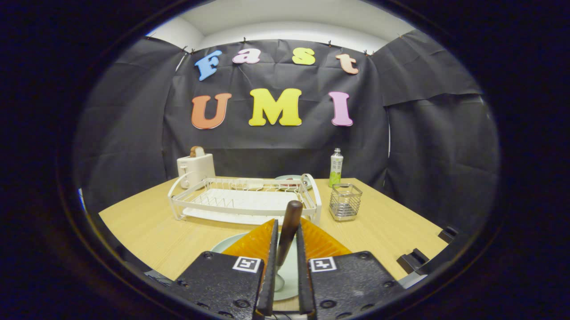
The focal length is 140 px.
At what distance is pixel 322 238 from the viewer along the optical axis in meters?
0.10

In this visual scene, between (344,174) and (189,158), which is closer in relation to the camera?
(189,158)

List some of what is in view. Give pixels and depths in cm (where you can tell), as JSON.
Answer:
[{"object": "white dish rack", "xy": [245, 200], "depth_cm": 47.7}, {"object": "spoon", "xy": [288, 222], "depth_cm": 11.4}, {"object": "wire basket", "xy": [345, 202]}, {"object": "wooden table", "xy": [147, 231]}, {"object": "white toaster", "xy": [195, 166], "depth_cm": 52.8}, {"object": "pale green plate", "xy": [231, 244]}]

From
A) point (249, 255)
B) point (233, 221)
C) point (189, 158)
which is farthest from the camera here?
point (189, 158)

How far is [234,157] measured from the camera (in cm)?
88.9

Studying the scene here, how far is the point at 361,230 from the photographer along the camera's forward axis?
30.3 centimetres

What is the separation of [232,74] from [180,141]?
672mm

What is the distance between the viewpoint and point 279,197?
0.51 m

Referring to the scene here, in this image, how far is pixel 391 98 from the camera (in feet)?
2.59

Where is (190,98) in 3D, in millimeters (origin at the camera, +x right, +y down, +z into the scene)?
(-734, -559, 761)

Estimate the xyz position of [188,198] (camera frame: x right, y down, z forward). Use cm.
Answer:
(-36.5, 14.6, 40.8)

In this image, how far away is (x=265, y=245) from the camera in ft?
0.30

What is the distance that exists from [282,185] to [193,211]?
0.40m

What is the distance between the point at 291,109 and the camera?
0.88 metres

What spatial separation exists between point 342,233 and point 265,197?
31.0cm

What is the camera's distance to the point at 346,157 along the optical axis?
38.12 inches

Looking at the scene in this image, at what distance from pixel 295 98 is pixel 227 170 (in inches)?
28.17

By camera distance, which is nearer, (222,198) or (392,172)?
(222,198)
